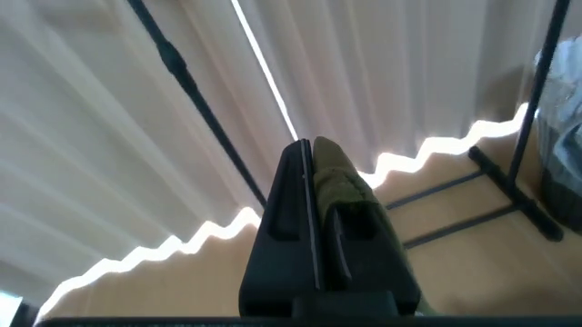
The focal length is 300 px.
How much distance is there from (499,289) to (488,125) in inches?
23.78

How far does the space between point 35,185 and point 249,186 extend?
73.5cm

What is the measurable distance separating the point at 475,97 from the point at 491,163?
0.24 meters

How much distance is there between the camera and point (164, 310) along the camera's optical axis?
3.844 ft

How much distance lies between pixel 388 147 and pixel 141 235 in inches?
41.43

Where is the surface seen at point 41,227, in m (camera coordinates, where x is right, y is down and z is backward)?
(-0.908, 0.254, -1.113)

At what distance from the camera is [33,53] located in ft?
2.35

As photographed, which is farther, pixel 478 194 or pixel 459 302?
pixel 478 194

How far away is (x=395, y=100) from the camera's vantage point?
3.178 ft

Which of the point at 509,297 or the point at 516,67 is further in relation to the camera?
the point at 516,67

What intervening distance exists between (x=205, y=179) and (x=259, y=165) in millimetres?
200

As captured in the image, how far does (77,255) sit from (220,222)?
631 millimetres

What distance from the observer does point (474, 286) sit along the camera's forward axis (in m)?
0.86

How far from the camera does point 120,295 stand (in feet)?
4.20

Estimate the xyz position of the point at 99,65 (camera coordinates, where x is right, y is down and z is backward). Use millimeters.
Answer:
(-456, -228, -736)

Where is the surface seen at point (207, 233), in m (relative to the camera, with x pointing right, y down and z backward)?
(-0.346, 0.325, -1.319)

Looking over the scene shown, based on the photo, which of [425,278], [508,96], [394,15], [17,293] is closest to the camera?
[394,15]

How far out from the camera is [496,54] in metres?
0.93

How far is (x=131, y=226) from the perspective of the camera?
118.4 cm

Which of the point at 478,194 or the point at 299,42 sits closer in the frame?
the point at 299,42

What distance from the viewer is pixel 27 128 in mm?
822

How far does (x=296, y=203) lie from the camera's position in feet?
0.29

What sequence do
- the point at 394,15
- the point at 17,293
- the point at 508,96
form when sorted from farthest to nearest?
the point at 17,293 → the point at 508,96 → the point at 394,15
